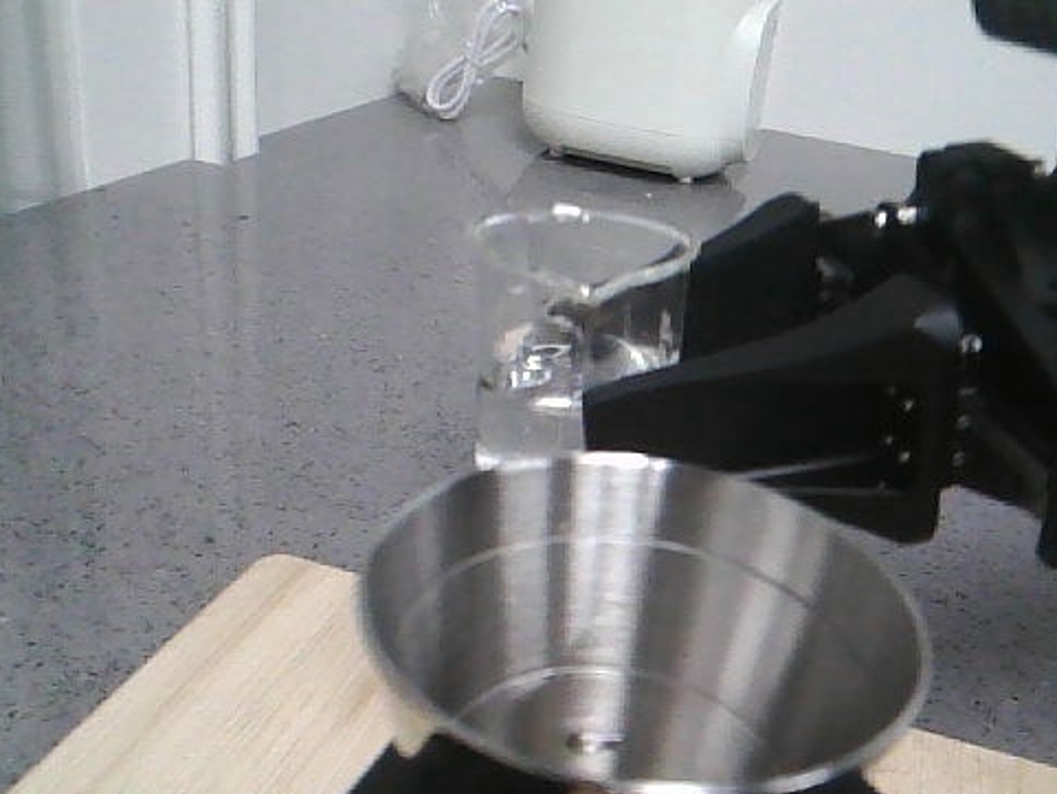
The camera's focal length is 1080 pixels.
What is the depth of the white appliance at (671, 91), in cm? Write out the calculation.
True size ≈ 21.2 cm
Edges: (524, 91), (763, 91)
Size in pixels = 763 − 524 = 239 px
Distance from the camera = focal length × true size ÷ size in pixels = 1080 × 21.2 ÷ 239 = 95.8 cm
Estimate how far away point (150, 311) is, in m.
0.55
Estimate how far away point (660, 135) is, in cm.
94.8
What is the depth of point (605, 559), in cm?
11.5
